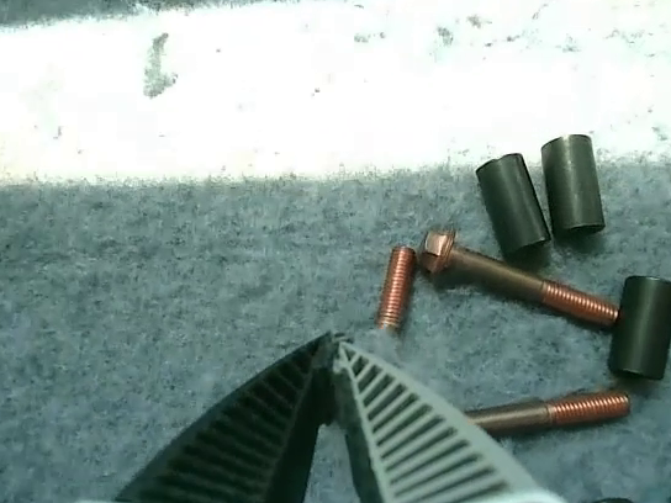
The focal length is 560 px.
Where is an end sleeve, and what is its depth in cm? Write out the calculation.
Pixel: (645, 327)
Edges: (634, 375), (653, 277)
Size in pixels = √((653 − 634)² + (375 − 277)²) = 100 px
True size ≈ 3.4 cm
Depth = focal length × true size / size in pixels = 560 × 3.4 / 100 = 19.0 cm
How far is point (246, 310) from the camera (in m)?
0.214
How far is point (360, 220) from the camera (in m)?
0.216
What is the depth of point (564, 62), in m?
0.220
